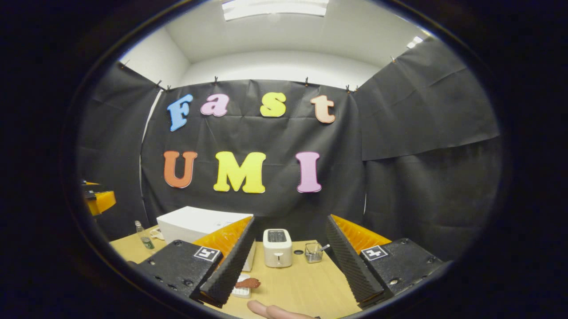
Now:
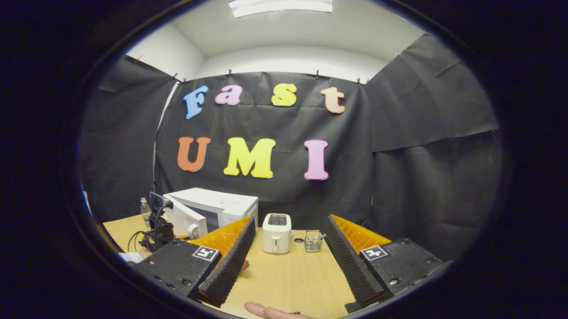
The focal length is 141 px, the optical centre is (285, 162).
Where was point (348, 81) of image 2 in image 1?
[337, 88]
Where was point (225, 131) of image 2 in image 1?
[212, 144]
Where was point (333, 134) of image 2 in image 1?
[324, 145]
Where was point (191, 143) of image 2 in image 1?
[177, 158]
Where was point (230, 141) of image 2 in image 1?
[218, 155]
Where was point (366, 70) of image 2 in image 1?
[356, 77]
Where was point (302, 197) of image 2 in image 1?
[296, 210]
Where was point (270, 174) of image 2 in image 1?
[262, 189]
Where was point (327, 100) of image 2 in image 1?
[317, 110]
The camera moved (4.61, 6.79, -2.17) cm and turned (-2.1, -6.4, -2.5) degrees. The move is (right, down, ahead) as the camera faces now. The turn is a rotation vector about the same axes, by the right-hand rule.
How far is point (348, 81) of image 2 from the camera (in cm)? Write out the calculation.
Same point in image 1: (337, 88)
Lens distortion: too large to triangulate
Depth by eye ≈ 97.4 cm
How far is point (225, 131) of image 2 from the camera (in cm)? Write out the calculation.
Same point in image 1: (212, 144)
Lens distortion: too large to triangulate
Depth by eye ≈ 96.0 cm
